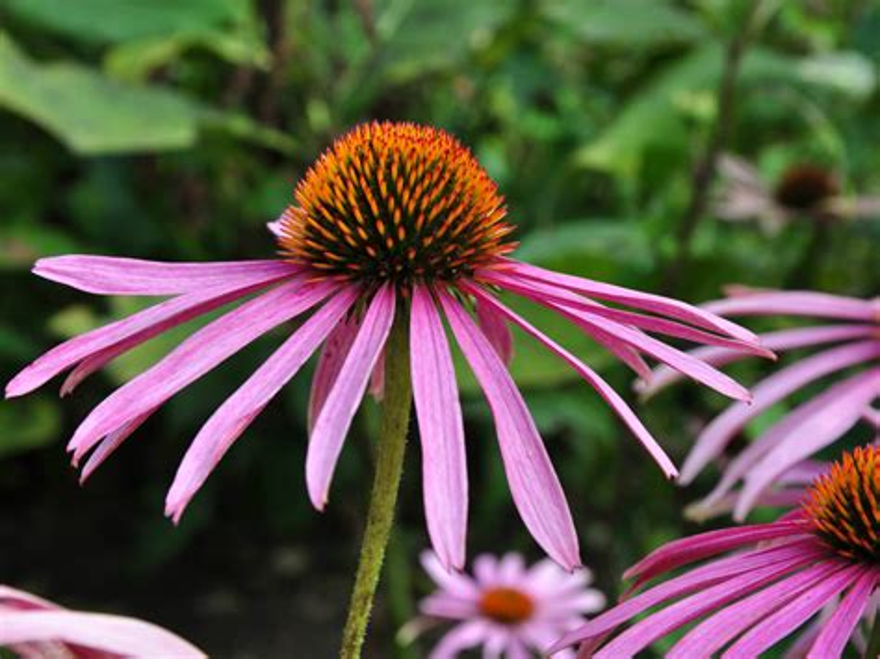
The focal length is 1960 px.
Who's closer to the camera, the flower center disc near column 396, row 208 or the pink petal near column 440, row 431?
The pink petal
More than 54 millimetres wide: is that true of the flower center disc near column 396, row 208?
No
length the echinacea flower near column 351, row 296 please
104 millimetres
